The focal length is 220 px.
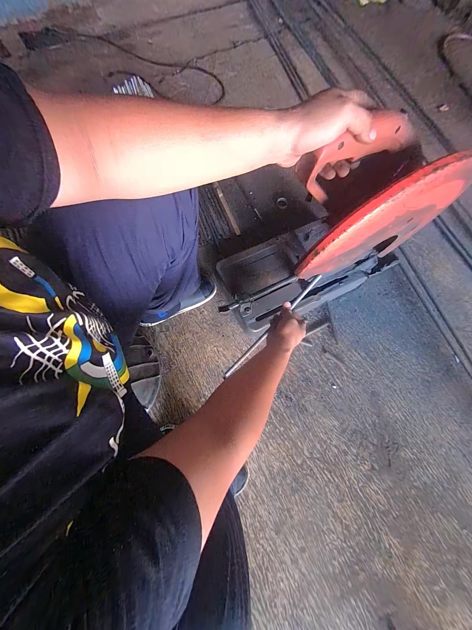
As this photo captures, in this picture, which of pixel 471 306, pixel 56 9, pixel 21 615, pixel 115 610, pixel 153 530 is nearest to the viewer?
pixel 21 615

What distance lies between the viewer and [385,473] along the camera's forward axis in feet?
2.037

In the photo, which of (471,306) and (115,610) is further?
(471,306)

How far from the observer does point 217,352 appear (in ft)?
2.275

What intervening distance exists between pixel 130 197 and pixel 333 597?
962 mm

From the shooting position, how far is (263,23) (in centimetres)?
110.9

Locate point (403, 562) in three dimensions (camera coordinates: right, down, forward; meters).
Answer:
(0.425, 0.625, 0.566)

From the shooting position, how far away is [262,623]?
1.737 ft

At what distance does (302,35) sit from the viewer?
3.559 feet

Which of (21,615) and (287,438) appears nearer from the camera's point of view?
(21,615)

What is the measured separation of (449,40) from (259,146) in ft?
5.661

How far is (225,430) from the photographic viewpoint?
0.285 meters

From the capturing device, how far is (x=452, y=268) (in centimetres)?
80.7

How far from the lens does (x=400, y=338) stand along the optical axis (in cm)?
73.3

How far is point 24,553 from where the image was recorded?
4.55 inches

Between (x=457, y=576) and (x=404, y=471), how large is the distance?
246 mm

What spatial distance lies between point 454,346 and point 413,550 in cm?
58.2

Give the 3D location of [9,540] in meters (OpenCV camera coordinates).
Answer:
(-0.115, 0.114, 0.113)

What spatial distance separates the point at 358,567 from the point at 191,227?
2.924ft

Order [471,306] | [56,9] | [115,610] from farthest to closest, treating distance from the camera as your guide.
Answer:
1. [56,9]
2. [471,306]
3. [115,610]

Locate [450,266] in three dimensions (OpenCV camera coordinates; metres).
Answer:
(0.779, -0.175, 0.810)

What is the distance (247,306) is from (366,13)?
1.869m

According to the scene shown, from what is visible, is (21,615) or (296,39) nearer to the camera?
(21,615)
